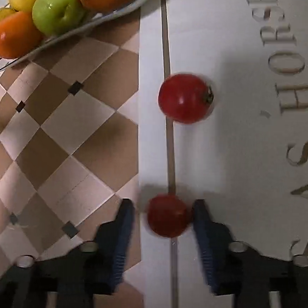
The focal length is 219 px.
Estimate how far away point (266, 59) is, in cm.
13.3
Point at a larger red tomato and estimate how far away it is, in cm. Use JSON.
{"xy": [185, 98], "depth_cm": 12.0}
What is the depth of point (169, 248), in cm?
13.1
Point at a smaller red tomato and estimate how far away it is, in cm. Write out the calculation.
Location: (169, 216)
Edges: (149, 200), (185, 230)
Size in pixels = √((185 - 149)² + (230 - 200)²) = 47 px
True size ≈ 2.7 cm
Depth = focal length × true size / size in pixels = 219 × 2.7 / 47 = 12.6 cm
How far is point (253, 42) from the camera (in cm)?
13.7
